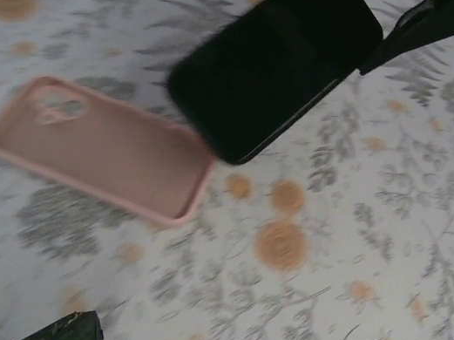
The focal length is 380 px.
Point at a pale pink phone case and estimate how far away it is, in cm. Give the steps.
Pixel: (79, 137)
Endpoints: (7, 107), (204, 189)
Apparent size = √((204 − 7)² + (189 − 107)²) = 213 px
Actual size ≈ 15.4 cm
Depth = focal length × actual size / apparent size = 380 × 15.4 / 213 = 27.5 cm
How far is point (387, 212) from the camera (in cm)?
31.5
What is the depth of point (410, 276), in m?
0.29
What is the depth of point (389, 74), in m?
0.39
